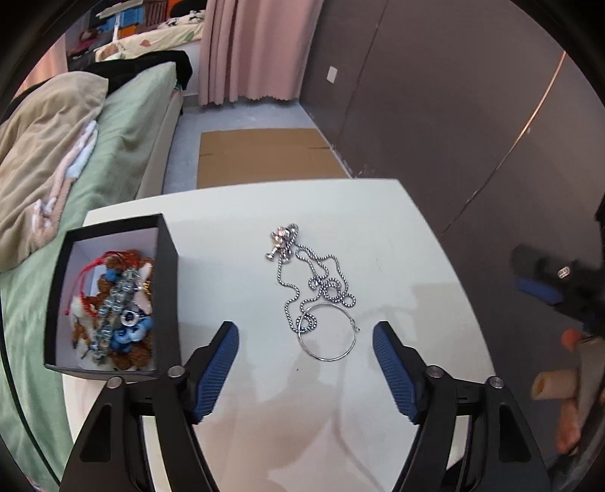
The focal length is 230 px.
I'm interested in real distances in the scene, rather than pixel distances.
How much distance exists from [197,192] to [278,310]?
165mm

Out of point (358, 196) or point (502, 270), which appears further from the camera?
point (502, 270)

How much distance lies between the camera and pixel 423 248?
258 millimetres

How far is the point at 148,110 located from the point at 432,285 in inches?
30.90

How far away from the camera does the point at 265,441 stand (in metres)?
0.13

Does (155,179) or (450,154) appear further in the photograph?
(155,179)

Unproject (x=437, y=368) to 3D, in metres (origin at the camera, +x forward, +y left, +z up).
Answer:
(0.072, -0.051, -0.040)

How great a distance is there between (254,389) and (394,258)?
0.19 m

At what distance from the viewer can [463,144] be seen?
18.11 inches

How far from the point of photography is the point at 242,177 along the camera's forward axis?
0.90 m

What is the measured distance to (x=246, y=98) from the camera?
135.7 centimetres

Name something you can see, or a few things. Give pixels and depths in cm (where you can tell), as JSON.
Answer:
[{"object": "open black cardboard box", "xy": [168, 279], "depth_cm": 15.3}, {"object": "white tabletop", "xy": [242, 234], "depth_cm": 22.3}, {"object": "thin wire ring", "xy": [303, 341]}]

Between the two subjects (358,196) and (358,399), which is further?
(358,196)

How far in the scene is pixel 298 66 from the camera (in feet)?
3.59

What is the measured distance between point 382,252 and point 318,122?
51.00 inches

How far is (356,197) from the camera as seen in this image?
28.0 cm

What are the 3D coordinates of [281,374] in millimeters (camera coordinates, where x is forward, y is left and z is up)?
(164, 17, -86)

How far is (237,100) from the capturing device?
4.338 ft
